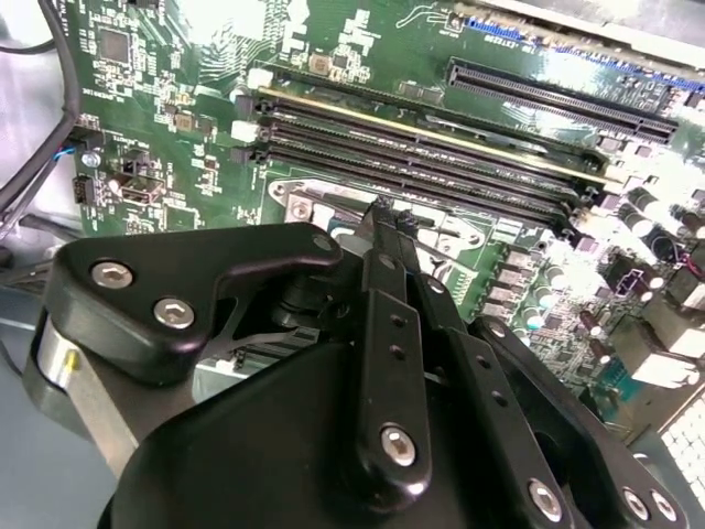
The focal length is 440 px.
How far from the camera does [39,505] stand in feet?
0.595

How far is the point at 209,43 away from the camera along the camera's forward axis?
17.0 cm

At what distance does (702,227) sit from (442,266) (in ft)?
0.359

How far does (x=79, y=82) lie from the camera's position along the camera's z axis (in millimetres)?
182

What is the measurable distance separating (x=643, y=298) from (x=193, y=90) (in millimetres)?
222

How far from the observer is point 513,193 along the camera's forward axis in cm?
18.8

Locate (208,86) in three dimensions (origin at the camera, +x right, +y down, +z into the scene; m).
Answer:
(-0.058, -0.072, 0.179)

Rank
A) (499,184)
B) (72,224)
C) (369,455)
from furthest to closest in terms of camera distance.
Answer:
(72,224) → (499,184) → (369,455)

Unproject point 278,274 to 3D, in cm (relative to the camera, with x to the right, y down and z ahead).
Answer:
(-1.6, 0.3, 9.8)

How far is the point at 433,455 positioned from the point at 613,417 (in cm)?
21.3

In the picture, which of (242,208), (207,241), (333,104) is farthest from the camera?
(242,208)

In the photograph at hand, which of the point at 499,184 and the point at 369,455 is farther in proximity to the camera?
the point at 499,184

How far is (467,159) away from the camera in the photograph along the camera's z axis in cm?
18.3

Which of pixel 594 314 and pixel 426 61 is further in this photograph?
pixel 594 314

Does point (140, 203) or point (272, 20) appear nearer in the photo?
point (272, 20)

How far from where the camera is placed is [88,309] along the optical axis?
0.066m

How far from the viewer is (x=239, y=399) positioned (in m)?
0.067

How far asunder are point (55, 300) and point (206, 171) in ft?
0.458

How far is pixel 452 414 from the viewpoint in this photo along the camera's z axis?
0.084m

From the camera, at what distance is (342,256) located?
4.47 inches

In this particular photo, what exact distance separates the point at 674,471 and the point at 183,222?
262 mm

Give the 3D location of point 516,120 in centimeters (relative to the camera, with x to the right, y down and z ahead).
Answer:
(6.7, -5.7, 17.6)

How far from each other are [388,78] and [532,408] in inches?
5.15
